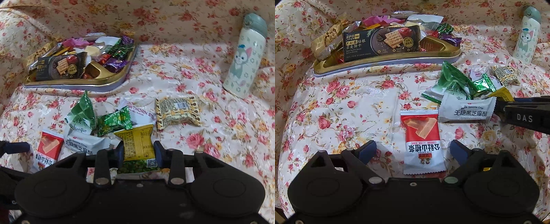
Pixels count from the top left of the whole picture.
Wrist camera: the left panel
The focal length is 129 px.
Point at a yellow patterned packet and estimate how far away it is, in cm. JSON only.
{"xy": [178, 112], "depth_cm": 18.1}
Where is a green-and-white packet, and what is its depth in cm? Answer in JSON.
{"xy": [82, 115], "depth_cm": 16.9}
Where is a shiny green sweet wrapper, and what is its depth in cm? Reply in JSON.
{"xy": [115, 122], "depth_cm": 17.4}
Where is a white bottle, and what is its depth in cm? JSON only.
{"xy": [244, 56], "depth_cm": 17.6}
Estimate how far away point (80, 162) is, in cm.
7.1
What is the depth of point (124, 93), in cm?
22.4
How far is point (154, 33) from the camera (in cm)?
29.2
